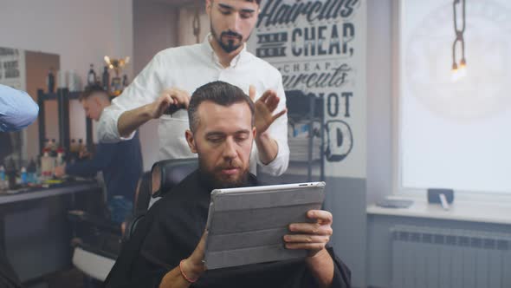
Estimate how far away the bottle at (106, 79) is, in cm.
474.6
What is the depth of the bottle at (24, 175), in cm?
377.7
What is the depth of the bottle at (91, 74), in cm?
466.4
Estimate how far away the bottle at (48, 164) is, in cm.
407.4
